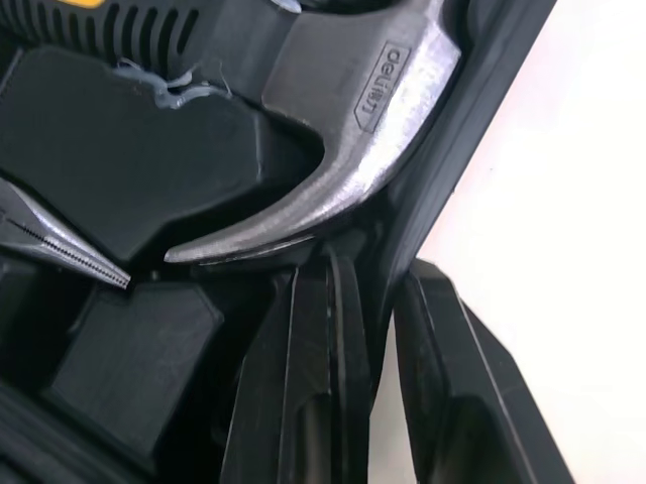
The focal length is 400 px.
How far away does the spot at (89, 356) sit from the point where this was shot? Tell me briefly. Looks like 8.8 cm.
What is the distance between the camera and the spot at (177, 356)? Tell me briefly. Depth: 8.6 cm.
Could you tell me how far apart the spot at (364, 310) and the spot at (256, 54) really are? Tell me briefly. Around 6.5 cm, point to point.
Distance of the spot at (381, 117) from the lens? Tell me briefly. The depth is 8.2 cm.
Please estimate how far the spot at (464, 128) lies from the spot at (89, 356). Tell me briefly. Around 9.4 cm, point to point.
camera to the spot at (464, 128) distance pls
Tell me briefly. 7.9 cm from the camera.
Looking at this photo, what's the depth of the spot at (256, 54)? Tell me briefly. Around 9.6 cm.
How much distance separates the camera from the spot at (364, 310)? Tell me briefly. Somewhere near 8.2 cm.
